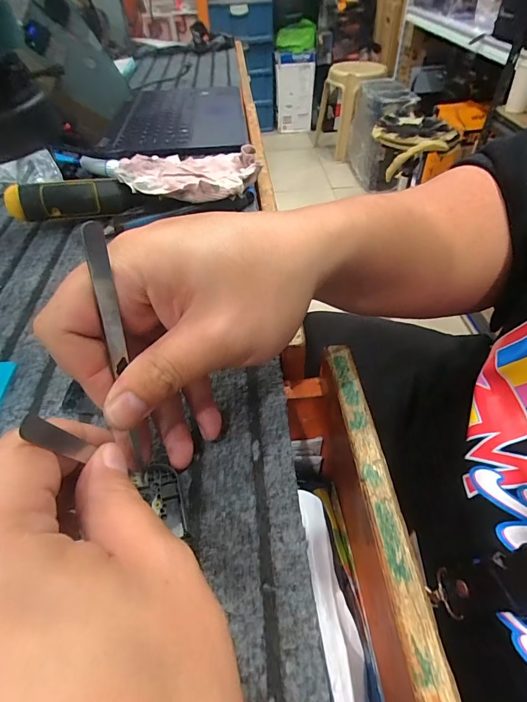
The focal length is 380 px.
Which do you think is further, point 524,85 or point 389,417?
point 524,85

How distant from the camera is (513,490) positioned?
0.24 metres

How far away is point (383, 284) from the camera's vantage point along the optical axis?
0.24m

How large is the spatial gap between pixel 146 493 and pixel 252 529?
0.06 metres

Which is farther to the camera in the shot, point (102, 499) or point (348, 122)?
point (348, 122)

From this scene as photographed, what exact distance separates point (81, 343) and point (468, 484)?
25.5cm

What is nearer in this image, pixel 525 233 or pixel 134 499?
pixel 134 499

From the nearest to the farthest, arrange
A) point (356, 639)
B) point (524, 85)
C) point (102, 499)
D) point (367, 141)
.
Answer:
1. point (102, 499)
2. point (356, 639)
3. point (524, 85)
4. point (367, 141)

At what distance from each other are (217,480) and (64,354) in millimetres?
106

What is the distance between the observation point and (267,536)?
0.623ft

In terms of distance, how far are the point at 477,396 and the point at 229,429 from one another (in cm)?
19.1

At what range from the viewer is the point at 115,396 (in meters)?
0.17

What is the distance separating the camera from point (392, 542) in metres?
0.19

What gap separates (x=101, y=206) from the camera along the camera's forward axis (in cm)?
38.7

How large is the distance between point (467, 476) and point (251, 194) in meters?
0.34

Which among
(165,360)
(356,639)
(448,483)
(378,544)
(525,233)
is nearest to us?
(165,360)

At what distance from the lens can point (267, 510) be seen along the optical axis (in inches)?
7.84

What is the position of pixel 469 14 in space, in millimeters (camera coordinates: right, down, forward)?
(934, -1524, 1710)

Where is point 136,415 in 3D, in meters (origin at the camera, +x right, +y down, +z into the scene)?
(-0.057, 0.029, 0.170)

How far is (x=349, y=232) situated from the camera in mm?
195

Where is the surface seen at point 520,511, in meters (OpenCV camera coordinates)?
(0.157, 0.098, 0.231)

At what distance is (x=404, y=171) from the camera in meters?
1.70
